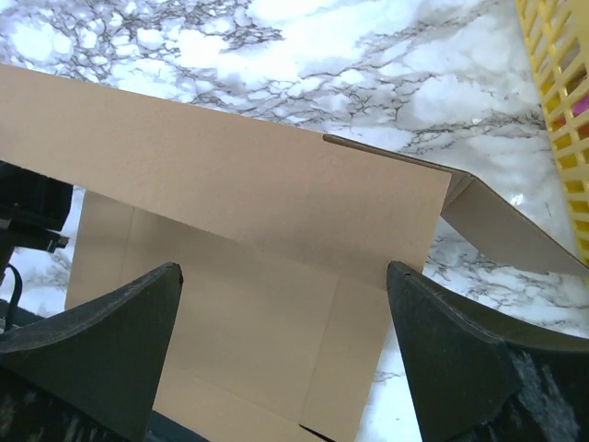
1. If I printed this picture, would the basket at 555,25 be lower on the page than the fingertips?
no
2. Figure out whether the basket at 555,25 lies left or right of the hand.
right
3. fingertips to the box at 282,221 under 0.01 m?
no
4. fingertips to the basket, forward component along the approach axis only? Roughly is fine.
0.15 m
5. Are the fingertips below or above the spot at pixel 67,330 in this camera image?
above
